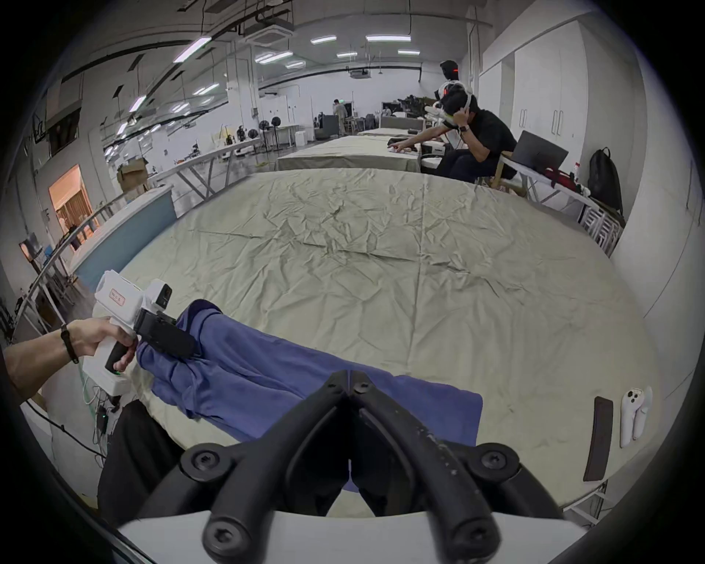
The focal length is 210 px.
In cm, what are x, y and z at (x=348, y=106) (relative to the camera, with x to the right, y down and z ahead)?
(-17.3, -638.0, 578.0)

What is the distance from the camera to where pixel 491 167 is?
3.737 feet

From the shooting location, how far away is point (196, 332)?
248 mm

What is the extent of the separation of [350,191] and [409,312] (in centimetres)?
54.6

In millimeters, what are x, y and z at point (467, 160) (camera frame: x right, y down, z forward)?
(839, -891, 1204)

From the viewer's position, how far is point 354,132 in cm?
639.1

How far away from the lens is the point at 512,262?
411 mm

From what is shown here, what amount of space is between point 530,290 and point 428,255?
248 millimetres

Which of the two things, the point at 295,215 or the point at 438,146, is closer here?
the point at 295,215

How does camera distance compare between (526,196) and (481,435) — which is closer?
(481,435)

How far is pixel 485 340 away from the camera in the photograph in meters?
0.280

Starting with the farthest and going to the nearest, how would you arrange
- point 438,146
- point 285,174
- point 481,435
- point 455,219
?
point 438,146 > point 285,174 > point 455,219 > point 481,435

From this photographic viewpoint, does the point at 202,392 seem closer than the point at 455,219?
Yes

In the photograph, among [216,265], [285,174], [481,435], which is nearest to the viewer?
[481,435]

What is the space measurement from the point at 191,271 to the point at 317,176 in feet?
2.305

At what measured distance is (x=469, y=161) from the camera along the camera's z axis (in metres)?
1.196

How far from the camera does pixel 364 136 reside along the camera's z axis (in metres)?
2.545

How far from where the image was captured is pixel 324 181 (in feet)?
2.686

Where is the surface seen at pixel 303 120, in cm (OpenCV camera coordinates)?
(-163.3, -533.5, 539.2)

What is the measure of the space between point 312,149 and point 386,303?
188.7cm

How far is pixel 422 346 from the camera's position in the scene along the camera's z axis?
28.5cm

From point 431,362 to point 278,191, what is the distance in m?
0.817

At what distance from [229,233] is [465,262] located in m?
0.638
